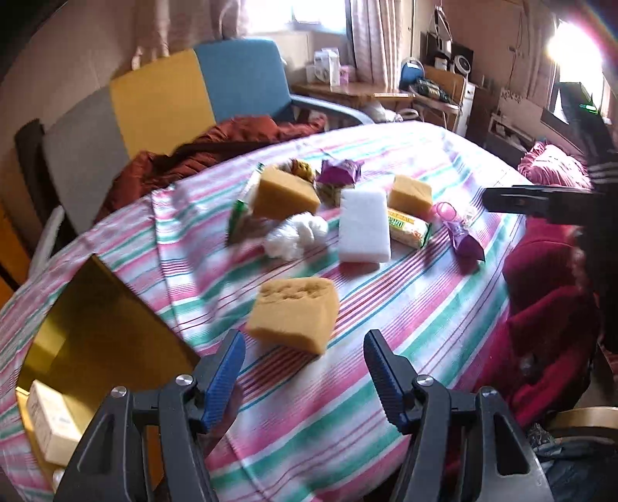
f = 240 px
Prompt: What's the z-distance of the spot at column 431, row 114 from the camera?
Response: 58.8 inches

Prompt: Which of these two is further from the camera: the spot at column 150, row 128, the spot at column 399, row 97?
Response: the spot at column 399, row 97

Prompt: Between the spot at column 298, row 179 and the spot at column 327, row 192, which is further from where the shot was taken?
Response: the spot at column 327, row 192

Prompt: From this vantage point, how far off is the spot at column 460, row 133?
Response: 66.5 inches

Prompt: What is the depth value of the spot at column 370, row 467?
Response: 5.3 inches

